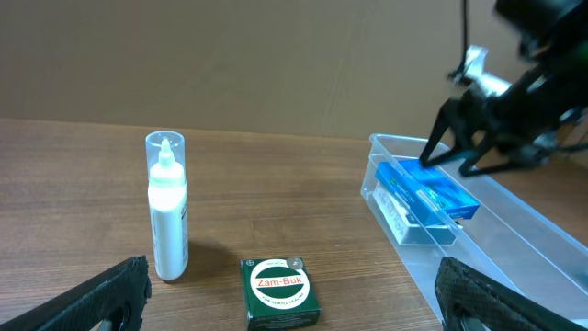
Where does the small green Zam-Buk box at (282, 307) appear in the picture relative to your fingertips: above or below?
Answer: The small green Zam-Buk box at (282, 307) appears below the fingertips in the picture.
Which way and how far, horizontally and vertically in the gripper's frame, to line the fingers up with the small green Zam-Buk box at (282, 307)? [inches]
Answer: It's 0.4 inches to the left and 5.9 inches down in the gripper's frame.
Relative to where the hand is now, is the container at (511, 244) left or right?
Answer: Right, that's it.
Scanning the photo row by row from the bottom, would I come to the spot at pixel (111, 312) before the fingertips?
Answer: Yes.
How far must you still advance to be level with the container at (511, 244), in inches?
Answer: 8.1 inches forward.
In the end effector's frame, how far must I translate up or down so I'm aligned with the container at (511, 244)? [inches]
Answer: The TCP, moving up or down in the gripper's own frame to center on the container at (511, 244), needs to go 6.5 inches down.
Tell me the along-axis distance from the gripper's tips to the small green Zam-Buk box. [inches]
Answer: 4.2 inches along the approach axis.
